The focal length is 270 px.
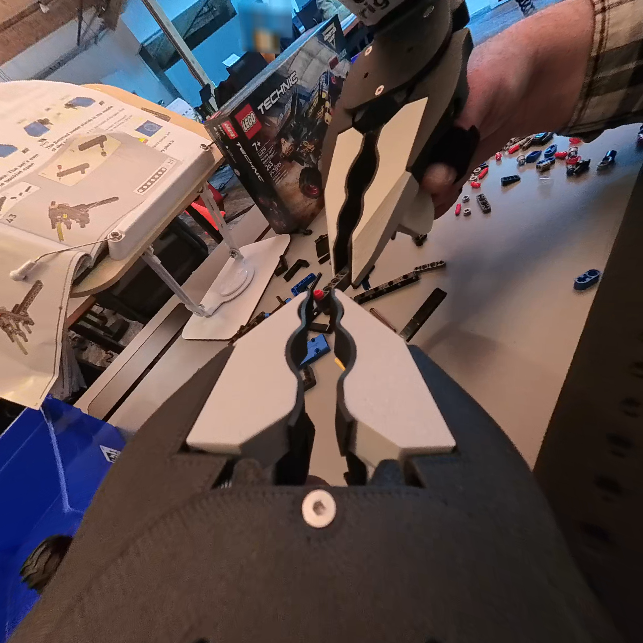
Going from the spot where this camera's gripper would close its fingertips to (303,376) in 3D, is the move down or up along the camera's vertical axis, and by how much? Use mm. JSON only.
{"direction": "down", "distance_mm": 72}

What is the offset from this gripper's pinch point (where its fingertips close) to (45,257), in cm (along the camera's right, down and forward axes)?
(-26.8, -4.7, 11.0)

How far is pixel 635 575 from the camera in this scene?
0.348 feet

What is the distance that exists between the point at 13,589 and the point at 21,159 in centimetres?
50.1

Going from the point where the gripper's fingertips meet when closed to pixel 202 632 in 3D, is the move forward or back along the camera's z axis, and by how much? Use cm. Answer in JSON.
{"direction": "back", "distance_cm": 11.5}

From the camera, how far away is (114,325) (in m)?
2.782

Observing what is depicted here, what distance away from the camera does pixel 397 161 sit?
14.5 cm

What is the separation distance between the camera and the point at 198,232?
3244 mm

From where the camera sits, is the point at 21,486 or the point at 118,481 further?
the point at 21,486

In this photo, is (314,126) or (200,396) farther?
(314,126)

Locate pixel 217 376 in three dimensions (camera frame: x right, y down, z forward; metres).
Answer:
(-0.032, 0.017, 0.083)

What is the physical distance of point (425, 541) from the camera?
0.148 feet

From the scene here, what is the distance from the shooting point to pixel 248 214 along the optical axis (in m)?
0.685

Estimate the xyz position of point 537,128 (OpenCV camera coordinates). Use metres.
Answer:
(0.161, -0.143, 0.201)

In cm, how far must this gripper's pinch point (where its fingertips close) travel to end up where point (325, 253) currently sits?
25.4

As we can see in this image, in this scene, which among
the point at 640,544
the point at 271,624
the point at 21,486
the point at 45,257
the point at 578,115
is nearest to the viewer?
the point at 271,624

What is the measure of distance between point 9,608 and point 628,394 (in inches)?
23.37

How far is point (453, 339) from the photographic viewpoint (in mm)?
223

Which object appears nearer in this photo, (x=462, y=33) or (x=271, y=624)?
(x=271, y=624)

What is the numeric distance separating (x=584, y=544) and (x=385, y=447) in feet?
0.426

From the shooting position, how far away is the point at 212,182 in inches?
182.14

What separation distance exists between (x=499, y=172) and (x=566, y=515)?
0.331m

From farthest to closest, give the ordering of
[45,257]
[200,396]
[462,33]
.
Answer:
[45,257] → [462,33] → [200,396]

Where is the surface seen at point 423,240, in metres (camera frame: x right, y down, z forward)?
(0.114, -0.091, 0.303)

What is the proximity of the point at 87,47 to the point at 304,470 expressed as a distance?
7.839 m

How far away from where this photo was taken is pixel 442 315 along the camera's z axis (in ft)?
0.787

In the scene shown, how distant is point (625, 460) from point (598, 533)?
1.39 inches
